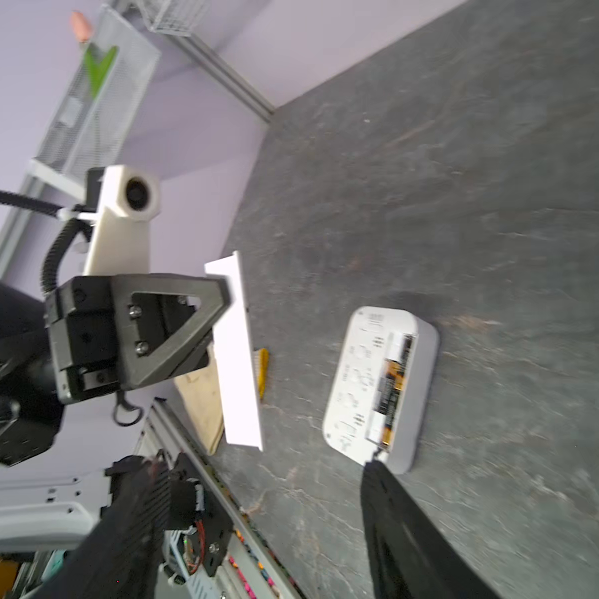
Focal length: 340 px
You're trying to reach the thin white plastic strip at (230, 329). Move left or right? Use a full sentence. To line up with the thin white plastic strip at (230, 329), the gripper must shift left.
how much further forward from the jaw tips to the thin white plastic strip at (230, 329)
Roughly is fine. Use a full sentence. Along the tool axis, the thin white plastic strip at (230, 329) sits beyond the tool tip by 8 centimeters.
